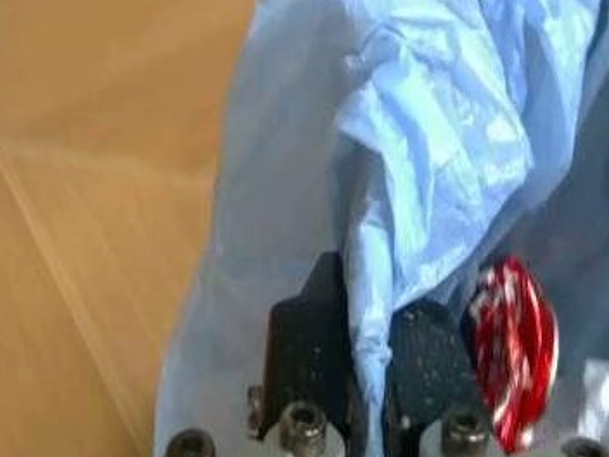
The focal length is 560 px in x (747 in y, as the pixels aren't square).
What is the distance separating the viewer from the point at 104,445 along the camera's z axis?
39.4 centimetres

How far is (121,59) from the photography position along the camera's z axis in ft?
1.944

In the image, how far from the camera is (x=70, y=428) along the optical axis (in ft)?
1.299

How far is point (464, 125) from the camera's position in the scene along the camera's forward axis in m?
0.127

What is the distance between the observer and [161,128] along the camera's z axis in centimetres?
54.5

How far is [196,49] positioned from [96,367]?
296 mm

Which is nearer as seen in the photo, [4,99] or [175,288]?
[175,288]

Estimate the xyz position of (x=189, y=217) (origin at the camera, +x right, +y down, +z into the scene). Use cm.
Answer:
(-10.1, -0.7, 49.4)

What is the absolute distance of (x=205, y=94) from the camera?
0.578m

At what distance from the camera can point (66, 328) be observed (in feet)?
1.413

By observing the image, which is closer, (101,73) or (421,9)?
(421,9)

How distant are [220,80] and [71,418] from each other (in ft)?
0.976

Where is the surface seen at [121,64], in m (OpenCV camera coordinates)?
(-0.188, -0.125, 0.588)

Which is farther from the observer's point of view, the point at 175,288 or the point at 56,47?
the point at 56,47

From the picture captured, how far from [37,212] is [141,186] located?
0.288 ft

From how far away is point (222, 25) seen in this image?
0.639 m

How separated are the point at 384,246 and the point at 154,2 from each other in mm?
598
